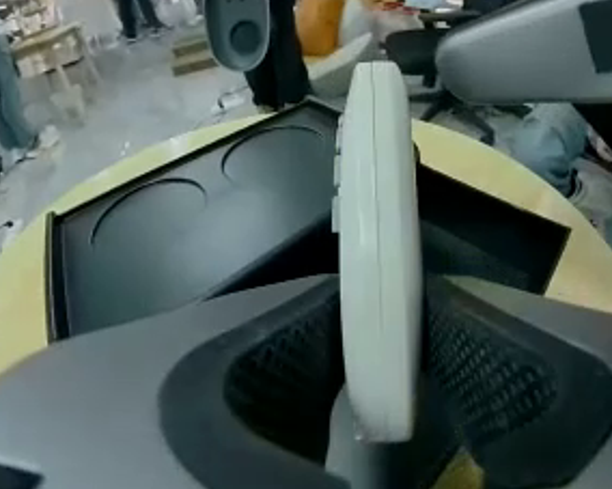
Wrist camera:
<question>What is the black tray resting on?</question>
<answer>A round, light yellow table</answer>
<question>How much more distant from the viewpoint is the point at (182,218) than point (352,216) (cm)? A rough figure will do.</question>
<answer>14</answer>
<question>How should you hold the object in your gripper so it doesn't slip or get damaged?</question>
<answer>Firmly but gently, by its sides</answer>
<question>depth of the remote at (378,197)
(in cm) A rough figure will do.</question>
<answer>9</answer>
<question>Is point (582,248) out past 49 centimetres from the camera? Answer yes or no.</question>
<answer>No</answer>
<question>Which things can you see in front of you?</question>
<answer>A pale remote, a black tray, a round table, gripper parts and people's legs</answer>
